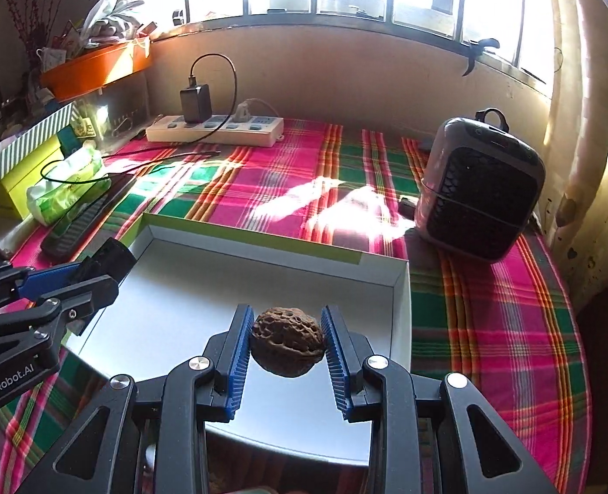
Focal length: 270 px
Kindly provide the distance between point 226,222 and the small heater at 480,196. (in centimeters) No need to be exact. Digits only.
25
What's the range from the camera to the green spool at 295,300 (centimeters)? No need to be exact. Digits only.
no green spool in view
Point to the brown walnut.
287,346
